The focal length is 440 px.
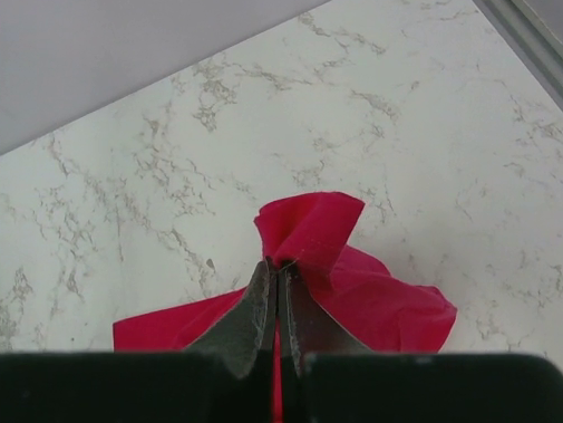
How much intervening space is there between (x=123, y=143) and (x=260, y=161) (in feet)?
0.720

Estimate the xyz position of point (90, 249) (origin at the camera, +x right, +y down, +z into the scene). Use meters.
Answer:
(-0.241, 0.048, 0.550)

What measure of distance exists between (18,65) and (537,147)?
634 mm

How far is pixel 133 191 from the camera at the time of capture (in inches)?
22.42

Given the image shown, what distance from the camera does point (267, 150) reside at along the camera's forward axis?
0.531m

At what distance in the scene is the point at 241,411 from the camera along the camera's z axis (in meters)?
0.049

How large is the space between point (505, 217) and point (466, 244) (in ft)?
0.151

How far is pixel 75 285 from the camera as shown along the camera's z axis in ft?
1.749

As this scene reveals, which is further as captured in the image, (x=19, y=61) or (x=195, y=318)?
(x=19, y=61)

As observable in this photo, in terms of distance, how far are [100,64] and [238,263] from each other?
0.354 meters

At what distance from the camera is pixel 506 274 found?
0.388 metres

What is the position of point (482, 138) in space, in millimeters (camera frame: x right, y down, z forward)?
(210, -76, 451)

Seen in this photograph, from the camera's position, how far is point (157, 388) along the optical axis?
0.107 ft

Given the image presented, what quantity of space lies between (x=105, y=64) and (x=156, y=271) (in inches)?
12.14

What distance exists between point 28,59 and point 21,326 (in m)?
0.343

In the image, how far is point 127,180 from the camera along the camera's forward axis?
0.581 m

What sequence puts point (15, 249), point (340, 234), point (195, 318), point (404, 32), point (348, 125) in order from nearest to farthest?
point (340, 234), point (195, 318), point (348, 125), point (404, 32), point (15, 249)

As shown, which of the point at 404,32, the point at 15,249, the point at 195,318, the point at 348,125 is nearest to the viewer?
the point at 195,318

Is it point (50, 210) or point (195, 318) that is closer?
point (195, 318)

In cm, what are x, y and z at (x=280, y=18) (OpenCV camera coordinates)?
(-0.1, -27.3, 61.4)

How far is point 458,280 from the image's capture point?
39.8 cm

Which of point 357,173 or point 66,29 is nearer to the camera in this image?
point 357,173

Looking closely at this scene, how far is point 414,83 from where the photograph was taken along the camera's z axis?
0.507 metres
